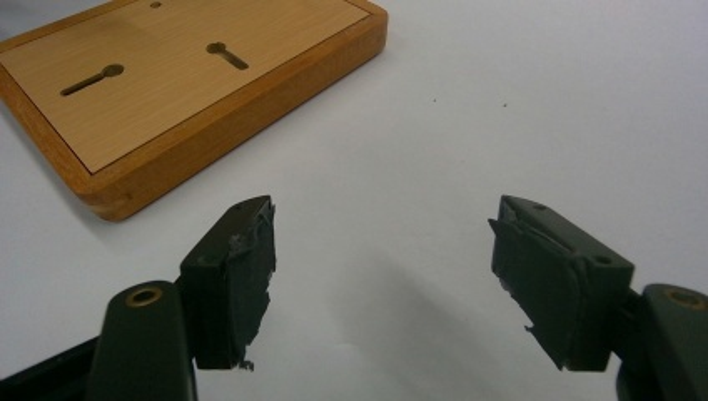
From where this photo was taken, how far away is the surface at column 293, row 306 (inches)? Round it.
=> About 5 in
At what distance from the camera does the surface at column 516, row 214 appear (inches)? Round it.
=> About 3 in
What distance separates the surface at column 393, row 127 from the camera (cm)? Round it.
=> About 18 cm
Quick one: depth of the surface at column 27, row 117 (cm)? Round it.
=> About 15 cm
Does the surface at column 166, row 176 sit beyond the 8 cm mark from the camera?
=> Yes
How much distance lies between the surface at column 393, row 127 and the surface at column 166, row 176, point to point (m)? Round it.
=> About 0.10 m
